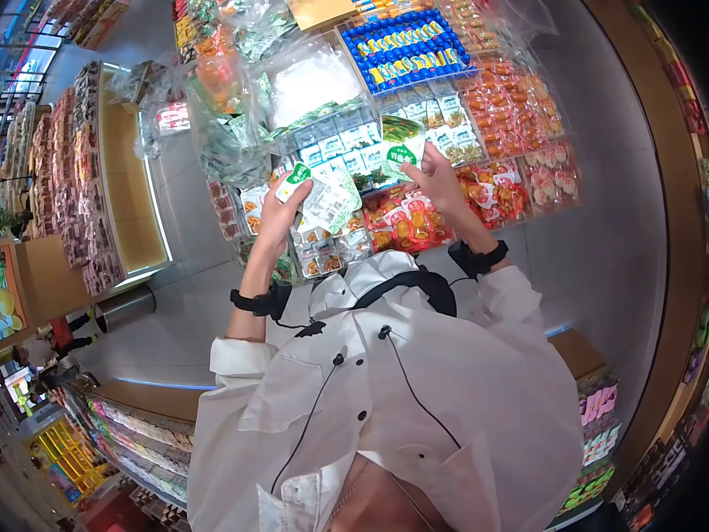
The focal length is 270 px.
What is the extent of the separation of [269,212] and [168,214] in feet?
6.44

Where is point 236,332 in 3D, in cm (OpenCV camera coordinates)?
(-18.2, 10.5, 38.6)

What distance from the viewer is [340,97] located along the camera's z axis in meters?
0.56

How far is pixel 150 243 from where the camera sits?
5.784 ft

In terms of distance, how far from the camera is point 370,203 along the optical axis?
0.84 metres

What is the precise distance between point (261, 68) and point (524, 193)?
2.852 feet

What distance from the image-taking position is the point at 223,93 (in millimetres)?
676

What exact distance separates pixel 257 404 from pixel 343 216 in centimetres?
31.2

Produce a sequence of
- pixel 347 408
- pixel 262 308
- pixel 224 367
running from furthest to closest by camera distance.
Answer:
pixel 262 308
pixel 224 367
pixel 347 408

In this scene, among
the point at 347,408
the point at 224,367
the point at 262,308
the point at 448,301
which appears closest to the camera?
the point at 347,408

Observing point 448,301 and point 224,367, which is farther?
point 448,301

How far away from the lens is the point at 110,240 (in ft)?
4.09

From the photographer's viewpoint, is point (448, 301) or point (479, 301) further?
point (448, 301)

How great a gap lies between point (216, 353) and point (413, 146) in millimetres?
456

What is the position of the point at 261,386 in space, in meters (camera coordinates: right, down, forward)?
(-0.122, 0.165, 0.327)

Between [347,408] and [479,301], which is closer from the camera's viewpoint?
[347,408]

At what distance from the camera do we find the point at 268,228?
0.39 meters

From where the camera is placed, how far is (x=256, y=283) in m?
0.40

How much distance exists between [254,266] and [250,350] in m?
0.13

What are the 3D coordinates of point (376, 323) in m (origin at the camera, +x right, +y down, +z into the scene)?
(0.034, 0.087, 0.406)

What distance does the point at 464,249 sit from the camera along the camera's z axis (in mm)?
433

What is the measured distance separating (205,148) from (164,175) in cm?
162.1

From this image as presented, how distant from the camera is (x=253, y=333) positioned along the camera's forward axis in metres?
0.40
